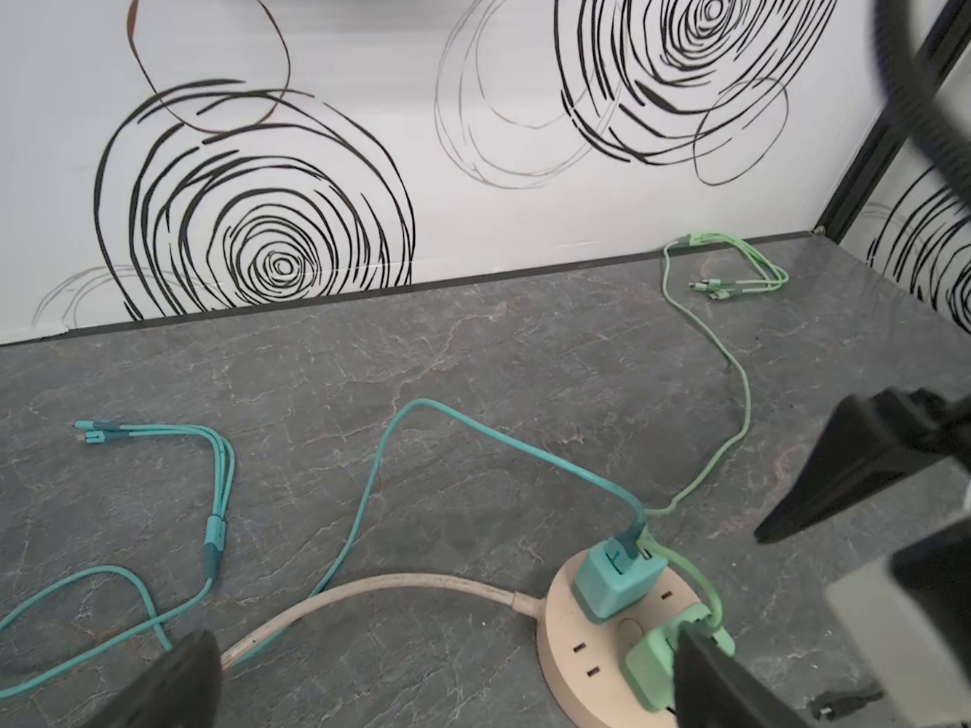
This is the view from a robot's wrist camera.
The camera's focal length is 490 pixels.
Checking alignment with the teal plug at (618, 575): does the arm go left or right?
The teal plug at (618, 575) is positioned to the gripper's right.
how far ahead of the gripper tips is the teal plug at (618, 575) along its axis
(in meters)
Depth-wise, along the approach, the teal plug at (618, 575) lies in front of the fingers by 0.126 meters.
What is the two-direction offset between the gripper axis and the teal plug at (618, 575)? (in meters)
Aligning the claw with the teal plug at (618, 575) in gripper coordinates takes 0.094 meters to the right and 0.119 meters down.
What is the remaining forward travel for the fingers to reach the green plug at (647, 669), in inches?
The remaining forward travel before the fingers are even with the green plug at (647, 669) is 3.7 inches.
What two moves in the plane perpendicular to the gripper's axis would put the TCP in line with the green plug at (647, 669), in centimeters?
To center the green plug at (647, 669) on the tool axis, the gripper moves 10.3 centimeters to the right and 14.6 centimeters down.
